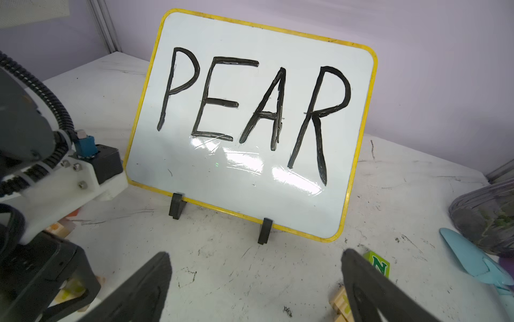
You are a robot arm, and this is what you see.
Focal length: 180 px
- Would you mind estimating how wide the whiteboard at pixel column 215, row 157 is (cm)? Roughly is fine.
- 35 centimeters
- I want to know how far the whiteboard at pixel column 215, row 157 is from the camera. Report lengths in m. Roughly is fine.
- 0.28 meters
